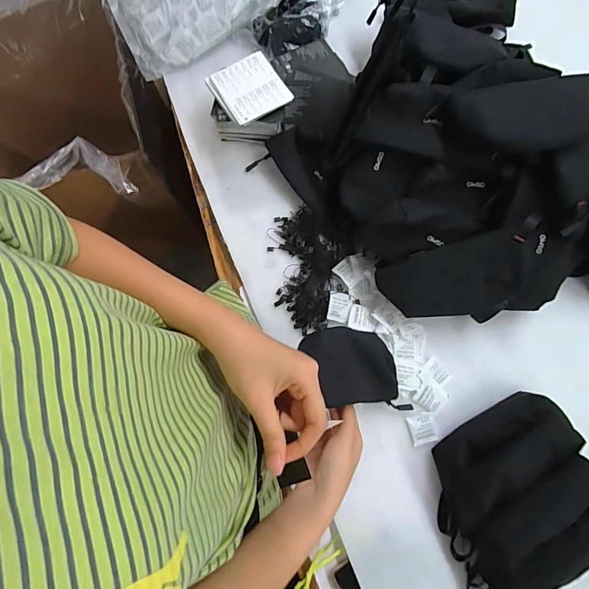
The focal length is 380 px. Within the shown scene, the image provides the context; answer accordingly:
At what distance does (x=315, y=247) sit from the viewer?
0.577m

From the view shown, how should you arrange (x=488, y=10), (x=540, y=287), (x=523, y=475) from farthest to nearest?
(x=488, y=10)
(x=540, y=287)
(x=523, y=475)

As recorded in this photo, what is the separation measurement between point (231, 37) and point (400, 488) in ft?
2.523

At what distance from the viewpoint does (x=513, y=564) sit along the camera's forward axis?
0.425 metres

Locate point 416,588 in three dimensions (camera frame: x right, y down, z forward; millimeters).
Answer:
(148, 359, 467)

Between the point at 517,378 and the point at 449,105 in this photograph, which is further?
the point at 517,378

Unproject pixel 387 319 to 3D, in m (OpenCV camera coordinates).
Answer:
(0.136, 0.036, 0.555)

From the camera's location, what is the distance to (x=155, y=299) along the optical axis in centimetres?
32.6

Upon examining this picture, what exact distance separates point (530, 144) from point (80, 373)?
532 mm

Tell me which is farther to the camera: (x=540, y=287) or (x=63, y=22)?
(x=63, y=22)

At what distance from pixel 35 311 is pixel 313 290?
1.328 feet

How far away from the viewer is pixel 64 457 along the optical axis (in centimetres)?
18.8

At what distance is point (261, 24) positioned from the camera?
65.1 centimetres

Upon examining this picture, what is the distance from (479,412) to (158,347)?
1.511ft

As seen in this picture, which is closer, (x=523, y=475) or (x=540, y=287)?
(x=523, y=475)

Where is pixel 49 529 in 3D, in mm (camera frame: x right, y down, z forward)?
(-111, 106, 174)

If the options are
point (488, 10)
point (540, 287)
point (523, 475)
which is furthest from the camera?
point (488, 10)

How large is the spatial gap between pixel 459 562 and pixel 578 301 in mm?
404

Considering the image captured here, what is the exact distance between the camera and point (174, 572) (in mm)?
210

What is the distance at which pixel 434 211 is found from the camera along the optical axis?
48.9 cm

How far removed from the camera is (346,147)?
1.755 feet

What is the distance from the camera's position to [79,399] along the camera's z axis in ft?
0.676

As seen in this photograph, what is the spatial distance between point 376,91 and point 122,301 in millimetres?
425
